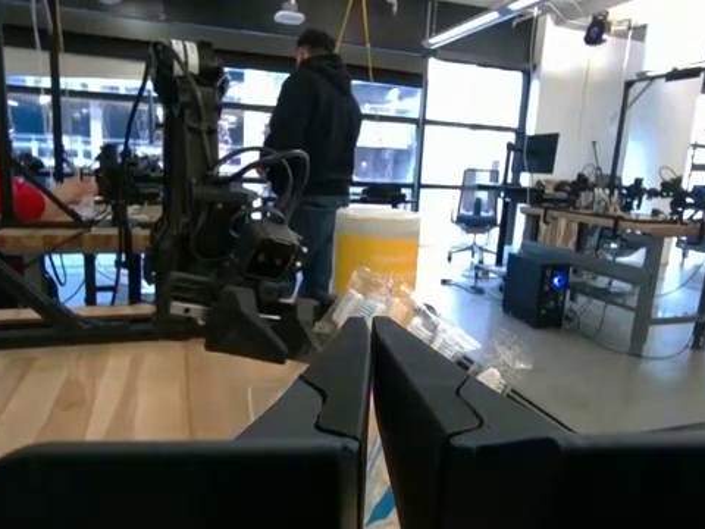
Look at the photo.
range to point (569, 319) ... 341 centimetres
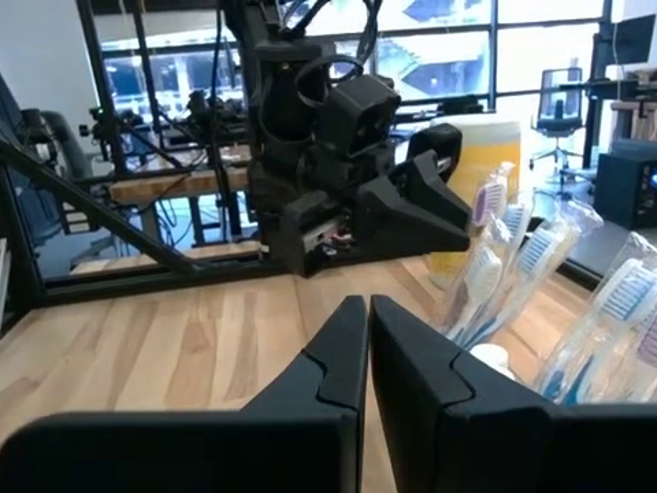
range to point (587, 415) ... 4 centimetres
